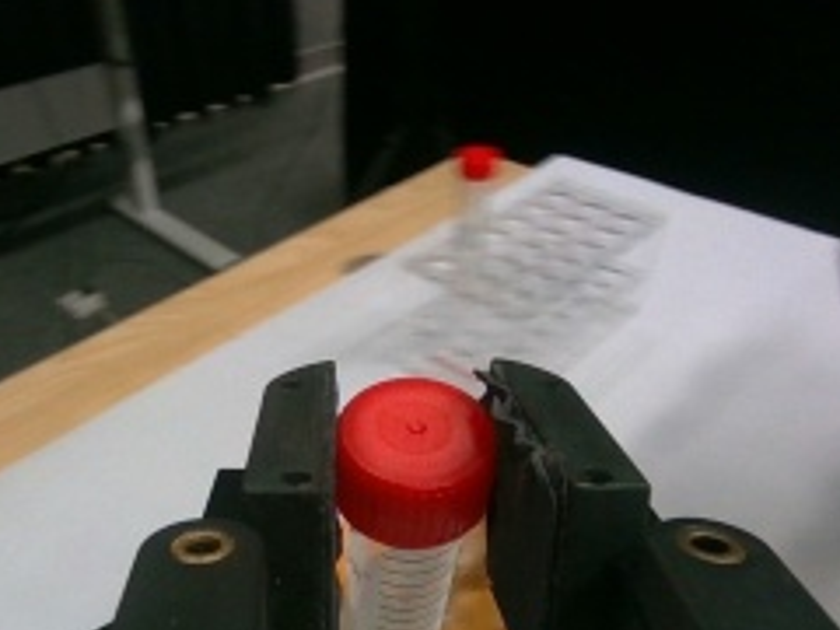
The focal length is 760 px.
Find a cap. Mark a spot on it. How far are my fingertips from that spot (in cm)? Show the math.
Where the fingertips would meet: at (404, 454), depth ≈ 11.4 cm
Cap: at (414, 442), depth ≈ 9.5 cm
Ahead = object depth - fingertip depth = 9.5 - 11.4 = -1.9 cm
Right of the fingertips ≈ 0.0 cm
Down from the fingertips ≈ -0.3 cm
Total distance = √(ahead² + right² + down²) = √((-1.9)² + 0.0² + (-0.3)²) = 1.9 cm
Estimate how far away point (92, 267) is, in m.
1.787
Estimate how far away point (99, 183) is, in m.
2.133
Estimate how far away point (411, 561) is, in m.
0.102
